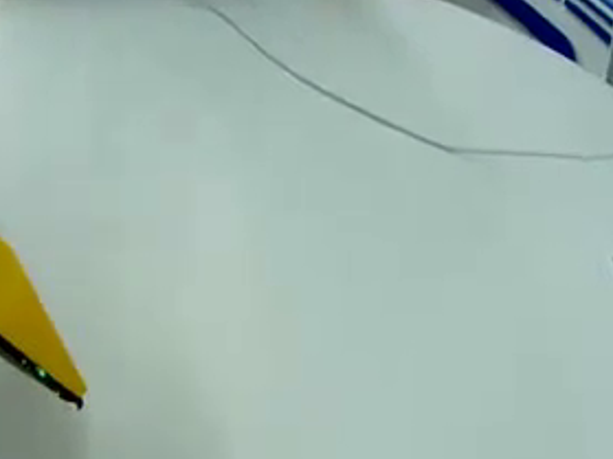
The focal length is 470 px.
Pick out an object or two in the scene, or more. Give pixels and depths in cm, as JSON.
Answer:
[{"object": "table", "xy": [161, 124], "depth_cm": 25.1}]

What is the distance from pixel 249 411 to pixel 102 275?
0.082 m

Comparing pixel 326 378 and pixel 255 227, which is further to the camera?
pixel 255 227

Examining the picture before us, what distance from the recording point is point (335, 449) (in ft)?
0.521

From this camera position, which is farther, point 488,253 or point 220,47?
point 220,47

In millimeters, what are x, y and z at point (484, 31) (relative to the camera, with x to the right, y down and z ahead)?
(270, -290, 594)

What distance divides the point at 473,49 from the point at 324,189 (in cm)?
38.7

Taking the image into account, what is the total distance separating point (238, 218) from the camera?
21.8cm

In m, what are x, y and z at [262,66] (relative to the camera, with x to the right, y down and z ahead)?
(-0.025, -0.118, 0.323)

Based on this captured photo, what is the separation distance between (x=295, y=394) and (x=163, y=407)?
0.165 ft

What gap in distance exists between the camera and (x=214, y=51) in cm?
32.4

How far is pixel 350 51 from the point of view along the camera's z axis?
383 millimetres

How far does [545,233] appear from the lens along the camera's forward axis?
0.300m

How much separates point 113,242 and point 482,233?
208 mm

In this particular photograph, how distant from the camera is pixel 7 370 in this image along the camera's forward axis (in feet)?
0.452

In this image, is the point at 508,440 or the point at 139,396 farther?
the point at 508,440

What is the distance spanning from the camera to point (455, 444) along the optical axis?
176mm

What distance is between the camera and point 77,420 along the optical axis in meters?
0.135
